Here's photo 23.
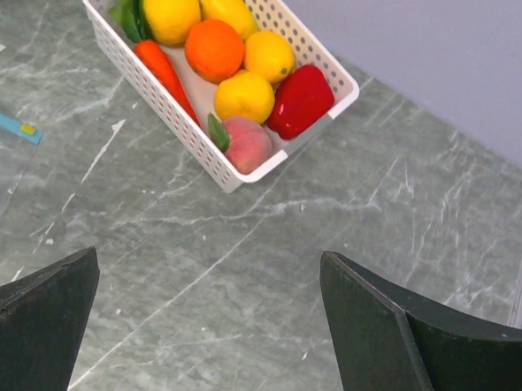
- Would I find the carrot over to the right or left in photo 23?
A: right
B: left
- B
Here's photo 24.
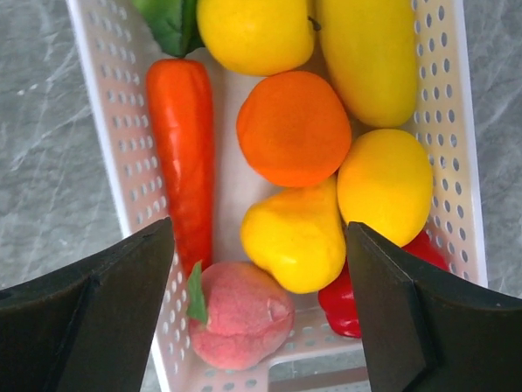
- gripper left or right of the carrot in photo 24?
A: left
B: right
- B
